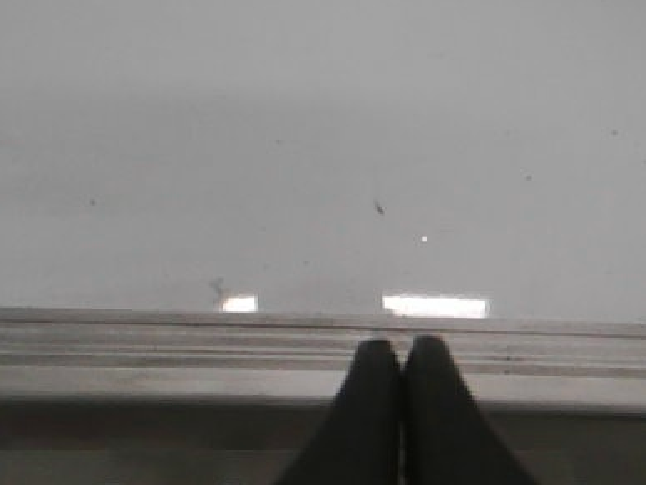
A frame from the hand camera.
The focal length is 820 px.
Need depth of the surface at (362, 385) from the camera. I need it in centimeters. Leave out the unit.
9.8
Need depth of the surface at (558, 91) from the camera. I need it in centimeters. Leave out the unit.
18.2
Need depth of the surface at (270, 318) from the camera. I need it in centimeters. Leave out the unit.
17.8
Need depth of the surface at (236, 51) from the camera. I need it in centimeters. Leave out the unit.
18.1
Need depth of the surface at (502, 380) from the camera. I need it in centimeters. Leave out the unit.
17.6
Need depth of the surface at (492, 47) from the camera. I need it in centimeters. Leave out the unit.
18.2
